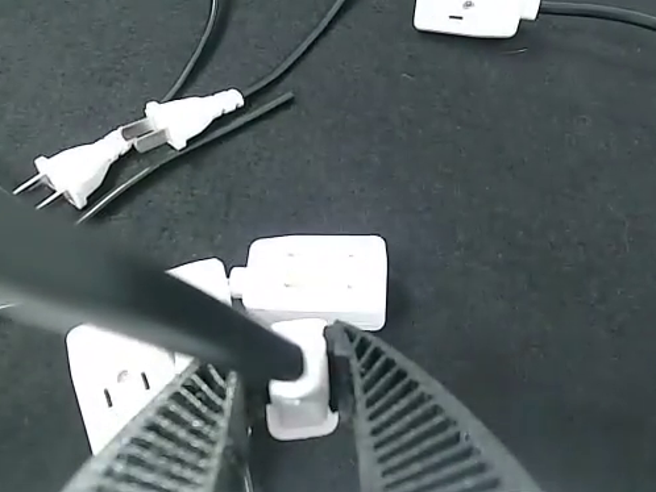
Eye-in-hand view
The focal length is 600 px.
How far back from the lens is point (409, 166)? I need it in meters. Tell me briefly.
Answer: Measured from the camera, point (409, 166) is 0.251 m away.
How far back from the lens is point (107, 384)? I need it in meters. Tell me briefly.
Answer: Measured from the camera, point (107, 384) is 0.183 m away.
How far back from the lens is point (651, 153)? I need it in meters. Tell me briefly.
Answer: Measured from the camera, point (651, 153) is 0.256 m away.
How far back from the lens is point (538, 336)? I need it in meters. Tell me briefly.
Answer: Measured from the camera, point (538, 336) is 0.214 m away.
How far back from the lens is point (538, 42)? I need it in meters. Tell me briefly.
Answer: Measured from the camera, point (538, 42) is 0.289 m away.
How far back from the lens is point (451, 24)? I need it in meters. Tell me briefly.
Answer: Measured from the camera, point (451, 24) is 0.284 m away.
